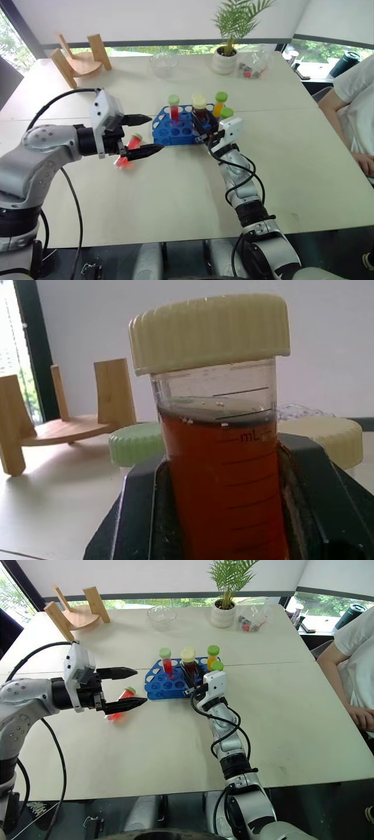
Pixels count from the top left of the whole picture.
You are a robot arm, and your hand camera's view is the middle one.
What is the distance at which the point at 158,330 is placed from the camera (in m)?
0.08

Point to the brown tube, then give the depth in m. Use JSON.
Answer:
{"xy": [228, 492], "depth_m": 0.080}

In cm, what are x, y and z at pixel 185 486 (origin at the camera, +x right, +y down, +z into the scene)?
(0.0, 1.3, 8.3)

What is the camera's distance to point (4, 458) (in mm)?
595

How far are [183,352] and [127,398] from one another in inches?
22.24

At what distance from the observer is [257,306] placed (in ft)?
0.25

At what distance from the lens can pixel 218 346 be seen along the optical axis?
7.4 cm

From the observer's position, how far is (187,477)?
0.08 m

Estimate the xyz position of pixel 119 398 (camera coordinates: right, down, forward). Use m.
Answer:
(-0.101, -0.031, 0.630)

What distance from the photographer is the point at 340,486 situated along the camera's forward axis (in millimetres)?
74

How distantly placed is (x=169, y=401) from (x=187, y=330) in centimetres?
1.4

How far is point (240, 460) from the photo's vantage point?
79mm

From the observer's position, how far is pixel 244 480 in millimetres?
80
